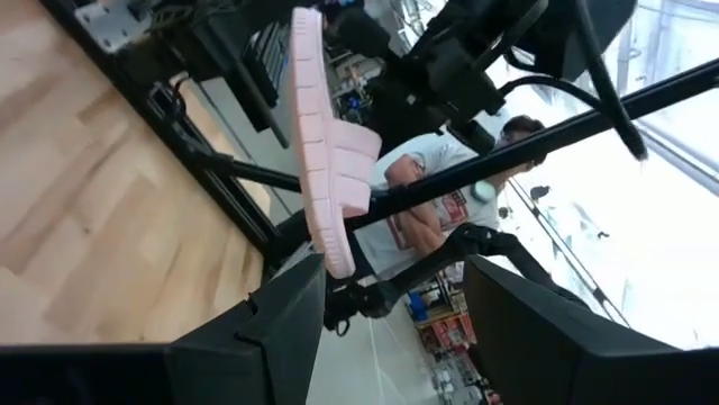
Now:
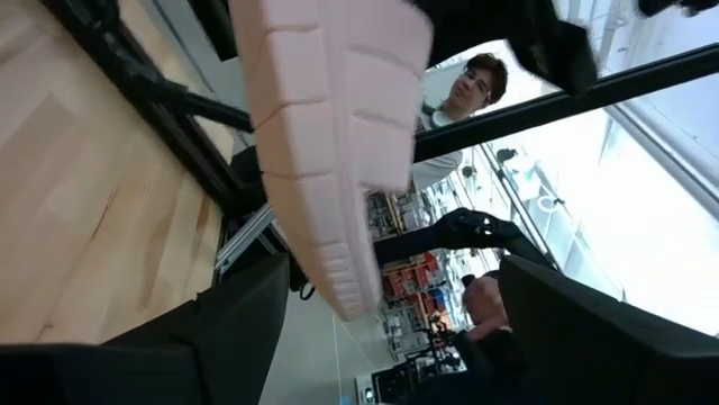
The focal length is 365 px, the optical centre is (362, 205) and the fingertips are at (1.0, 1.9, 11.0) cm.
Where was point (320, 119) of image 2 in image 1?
[323, 177]
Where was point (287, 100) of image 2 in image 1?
[309, 169]
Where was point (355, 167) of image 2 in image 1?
[337, 196]
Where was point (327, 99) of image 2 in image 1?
[326, 168]
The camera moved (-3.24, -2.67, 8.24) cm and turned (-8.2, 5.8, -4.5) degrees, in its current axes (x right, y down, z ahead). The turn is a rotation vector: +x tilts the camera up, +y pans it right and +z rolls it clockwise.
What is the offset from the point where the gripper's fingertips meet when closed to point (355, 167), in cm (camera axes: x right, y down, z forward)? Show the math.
Match in image 1: (337, 196)
Lens distortion: small
Without the rotation = (337, 196) rotated by (8.2, -5.8, 4.5) degrees = (302, 139)
Shift in x = 302 - 355 = -53 px
Pixels from centre = 302 - 362 = -60 px
Depth = (focal length × move right - pixels from centre × move ahead) / shift = (365 × (-3.24) - (-60) × 8.24) / (-53) = (-1182.6 - (-494.4)) / (-53) = -688.2 / (-53) = 13.0 cm
Right of the camera = (x - centre x) × depth / focal length = (355 - 362) × 13.0 / 365 = -0.2 cm
Down from the camera = (y - centre y) × depth / focal length = (167 - 205) × 13.0 / 365 = -1.4 cm
From the fingertips = (right, down, depth) - fingertips = (-0.2, -1.4, 13.0) - (1.0, 1.9, 11.0) = (-1.2, -3.3, 2.0) cm
Between the fingers? no
